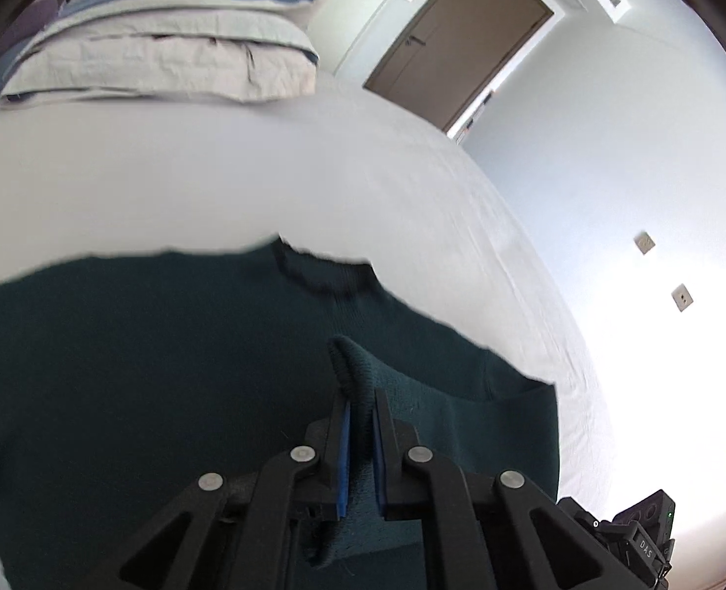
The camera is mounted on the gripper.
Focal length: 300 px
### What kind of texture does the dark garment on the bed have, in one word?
Knitted

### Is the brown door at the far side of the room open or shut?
Shut

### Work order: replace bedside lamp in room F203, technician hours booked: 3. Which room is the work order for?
Room F203

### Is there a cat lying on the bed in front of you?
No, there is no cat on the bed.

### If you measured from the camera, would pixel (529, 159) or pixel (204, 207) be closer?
pixel (204, 207)

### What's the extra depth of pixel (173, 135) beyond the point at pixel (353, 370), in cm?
17.9

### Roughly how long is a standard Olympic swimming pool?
An Olympic swimming pool is 50 metres long.

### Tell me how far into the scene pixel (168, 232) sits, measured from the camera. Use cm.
22.1

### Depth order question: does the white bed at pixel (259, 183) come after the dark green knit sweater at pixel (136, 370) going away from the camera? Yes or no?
Yes

